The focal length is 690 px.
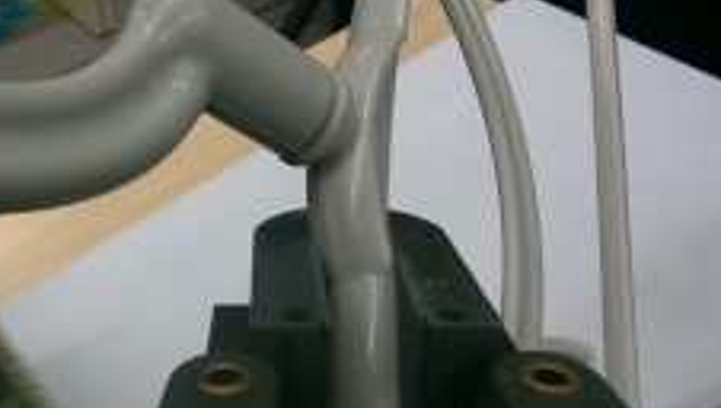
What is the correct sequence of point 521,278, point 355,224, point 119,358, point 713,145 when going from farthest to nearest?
point 713,145 > point 119,358 > point 521,278 > point 355,224

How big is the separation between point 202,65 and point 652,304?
0.434 metres

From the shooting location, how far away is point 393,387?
83 millimetres

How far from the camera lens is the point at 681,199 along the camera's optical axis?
0.515m

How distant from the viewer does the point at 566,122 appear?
1.857ft

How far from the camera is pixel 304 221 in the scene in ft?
0.349

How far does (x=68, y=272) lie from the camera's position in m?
0.442

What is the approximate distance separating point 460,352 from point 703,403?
0.385 metres

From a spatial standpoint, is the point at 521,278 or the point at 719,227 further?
the point at 719,227

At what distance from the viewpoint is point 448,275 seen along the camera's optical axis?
0.090 metres

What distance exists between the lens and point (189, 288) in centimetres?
44.0

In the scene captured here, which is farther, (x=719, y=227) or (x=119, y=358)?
(x=719, y=227)

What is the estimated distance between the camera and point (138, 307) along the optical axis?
0.427 metres

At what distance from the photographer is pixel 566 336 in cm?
43.2

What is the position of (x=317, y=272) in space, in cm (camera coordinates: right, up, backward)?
(-0.6, -0.9, -9.0)

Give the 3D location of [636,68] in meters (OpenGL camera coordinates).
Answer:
(0.233, 0.115, -0.619)

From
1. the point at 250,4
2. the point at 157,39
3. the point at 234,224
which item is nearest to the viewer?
the point at 157,39

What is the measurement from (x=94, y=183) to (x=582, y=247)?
45.2 centimetres

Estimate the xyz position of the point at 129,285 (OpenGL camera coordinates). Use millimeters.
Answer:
(-152, -53, -439)

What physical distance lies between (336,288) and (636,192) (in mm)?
472

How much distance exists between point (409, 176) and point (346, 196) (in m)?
0.431

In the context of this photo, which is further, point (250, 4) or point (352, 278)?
point (250, 4)

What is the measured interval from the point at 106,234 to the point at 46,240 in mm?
45
